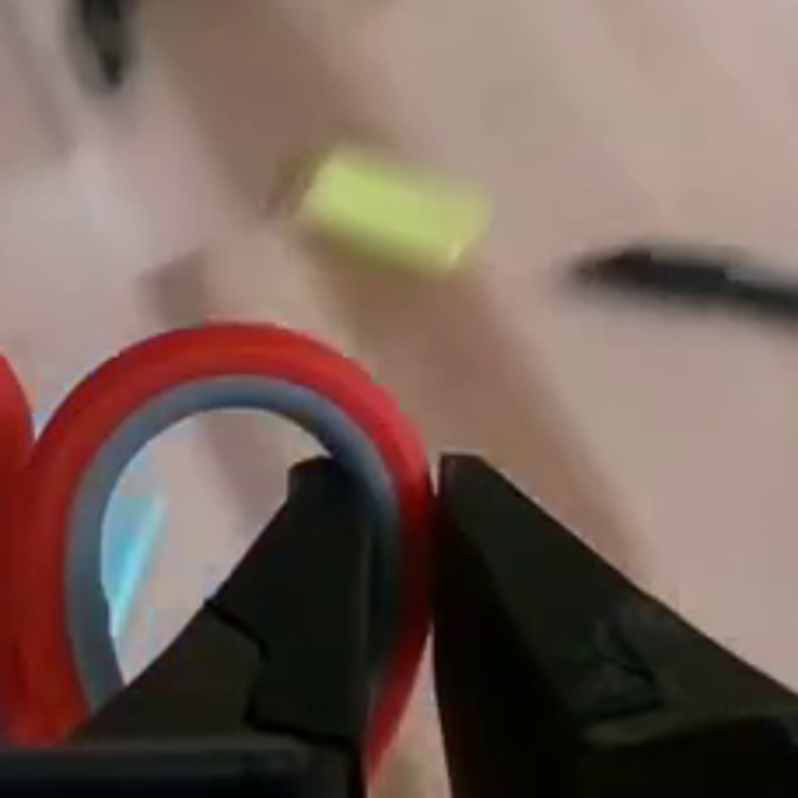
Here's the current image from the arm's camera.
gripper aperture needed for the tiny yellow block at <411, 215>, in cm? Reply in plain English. Something like 2.5 cm.
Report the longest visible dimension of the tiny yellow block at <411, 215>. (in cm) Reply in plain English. Probably 4.6 cm.
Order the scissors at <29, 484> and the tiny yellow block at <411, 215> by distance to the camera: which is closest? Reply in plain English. It's the scissors.
